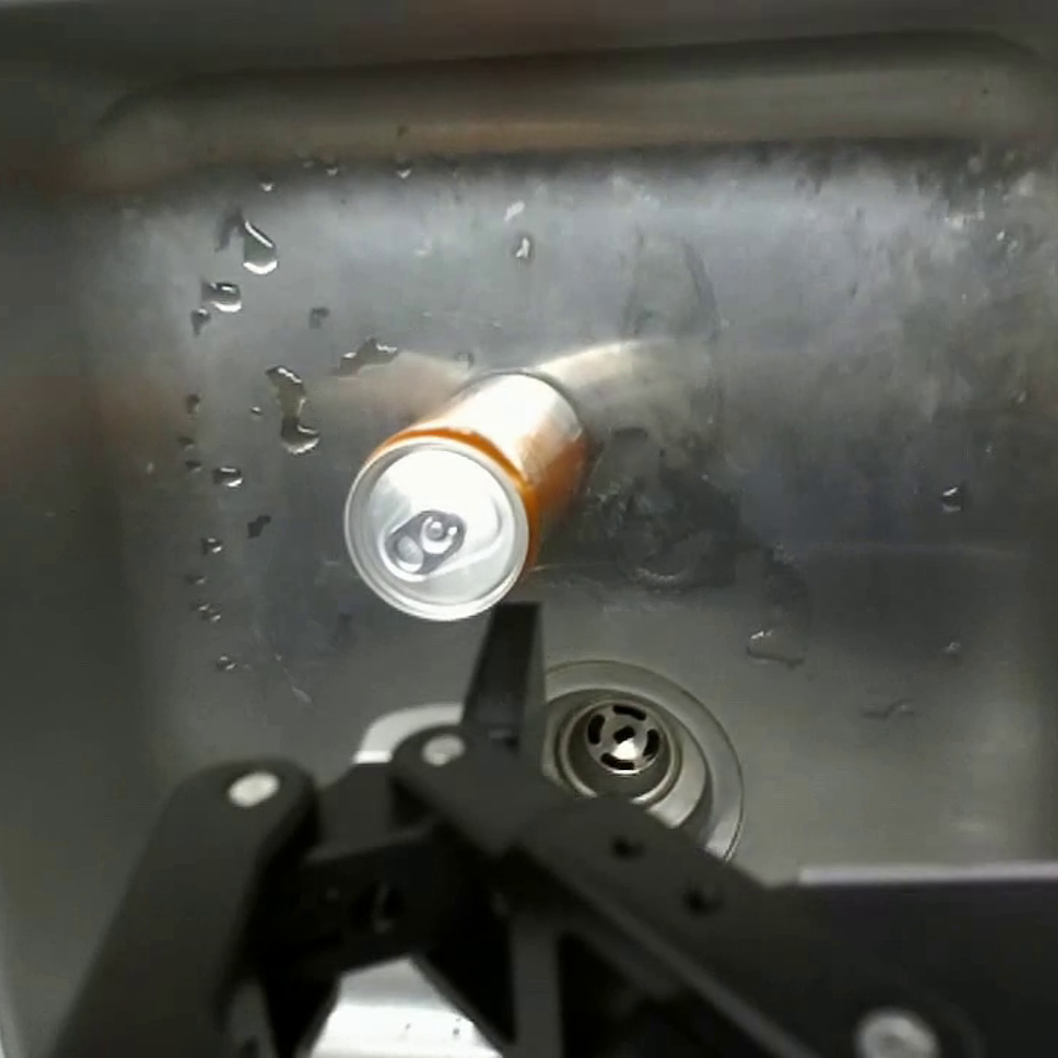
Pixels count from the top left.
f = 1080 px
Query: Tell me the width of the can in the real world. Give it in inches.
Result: 2.0
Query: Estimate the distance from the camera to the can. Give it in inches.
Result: 11.8
